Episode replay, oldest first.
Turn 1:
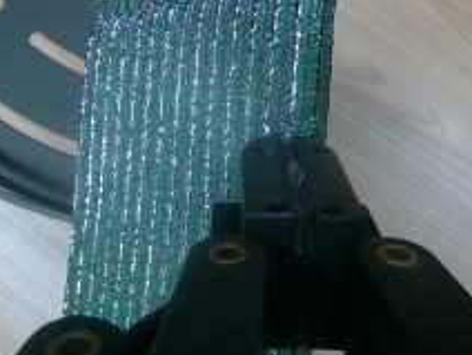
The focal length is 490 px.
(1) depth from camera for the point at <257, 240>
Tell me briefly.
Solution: The point at <257, 240> sits about 8.1 centimeters away.
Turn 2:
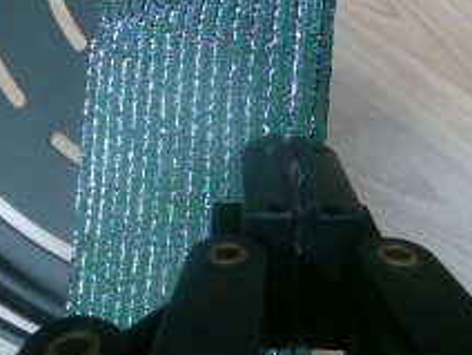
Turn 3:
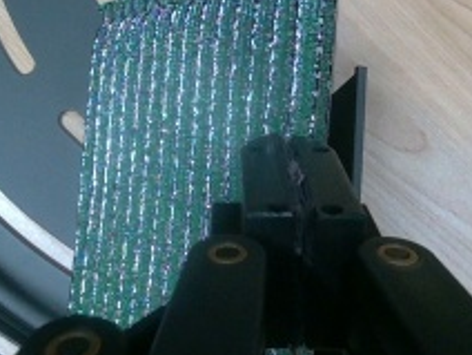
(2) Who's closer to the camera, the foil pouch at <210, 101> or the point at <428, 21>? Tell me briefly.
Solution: The foil pouch at <210, 101>, by the look of it.
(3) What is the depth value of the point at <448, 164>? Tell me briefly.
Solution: 19.6 centimeters or so.
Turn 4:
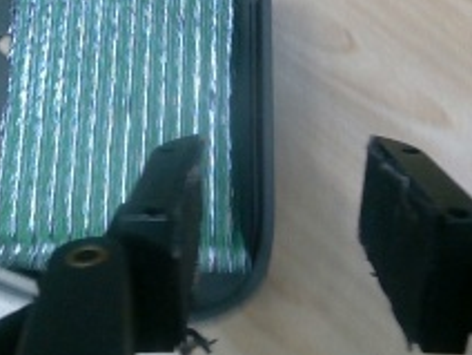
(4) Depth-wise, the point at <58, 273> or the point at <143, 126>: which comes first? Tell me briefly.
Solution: It's the point at <58, 273>.
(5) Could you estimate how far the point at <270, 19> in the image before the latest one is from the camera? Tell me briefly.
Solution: It's about 12.6 centimeters away.
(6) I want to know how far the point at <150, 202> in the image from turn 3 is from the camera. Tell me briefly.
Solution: Close to 15.5 centimeters.
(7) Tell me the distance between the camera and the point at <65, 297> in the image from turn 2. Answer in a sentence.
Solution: The camera is 21.9 centimeters from the point at <65, 297> in the image from turn 2.
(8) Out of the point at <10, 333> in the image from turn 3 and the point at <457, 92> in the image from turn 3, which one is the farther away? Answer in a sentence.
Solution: The more distant is the point at <457, 92> in the image from turn 3.
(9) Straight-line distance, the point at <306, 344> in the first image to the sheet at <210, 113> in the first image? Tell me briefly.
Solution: Looks like 8.0 centimeters.
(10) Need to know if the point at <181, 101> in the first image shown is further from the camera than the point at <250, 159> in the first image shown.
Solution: Yes
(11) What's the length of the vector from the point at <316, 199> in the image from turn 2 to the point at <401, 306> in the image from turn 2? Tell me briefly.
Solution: roughly 2.6 centimeters
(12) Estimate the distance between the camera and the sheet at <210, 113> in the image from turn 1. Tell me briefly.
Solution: Roughly 14.4 centimeters.
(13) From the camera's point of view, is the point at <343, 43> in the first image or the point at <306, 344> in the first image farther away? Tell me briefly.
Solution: The point at <343, 43> in the first image.
